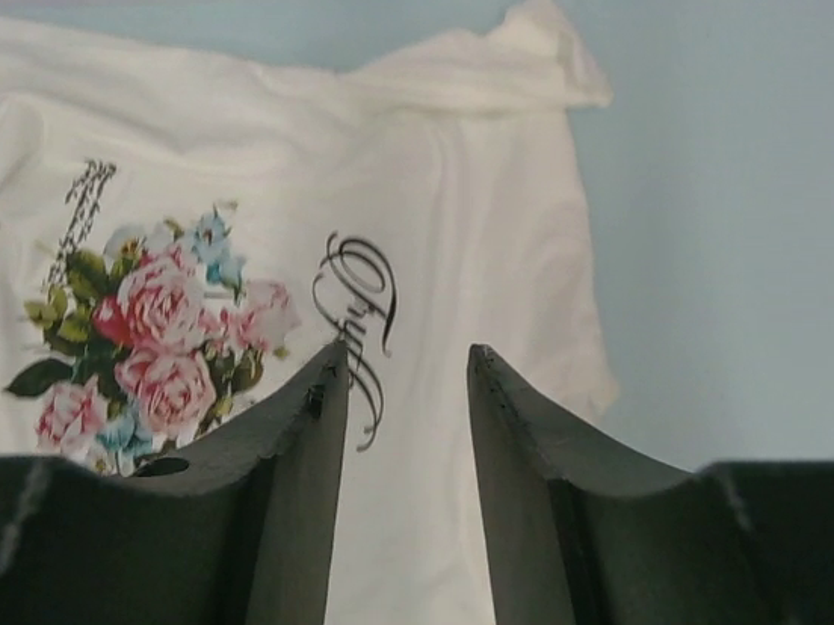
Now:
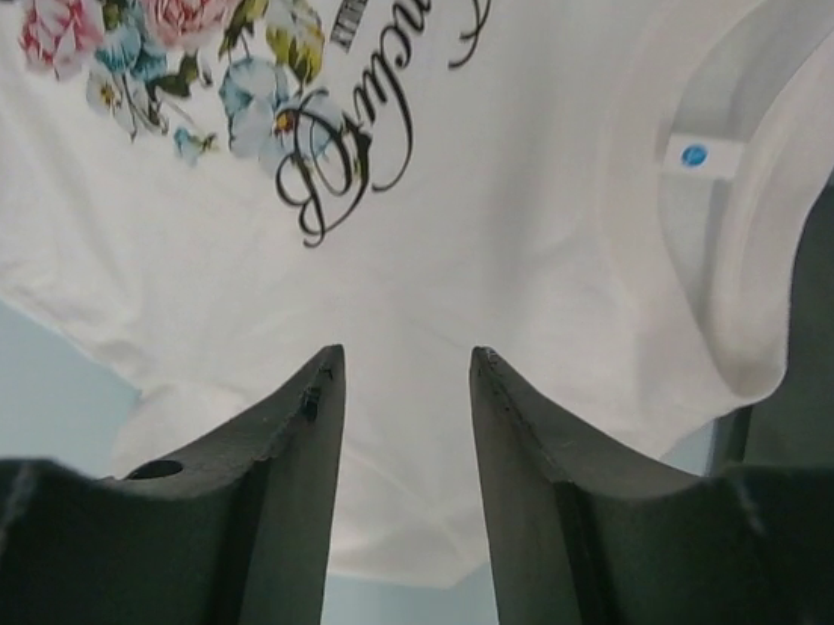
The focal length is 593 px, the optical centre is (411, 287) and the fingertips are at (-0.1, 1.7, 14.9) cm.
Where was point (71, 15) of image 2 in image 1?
[81, 408]
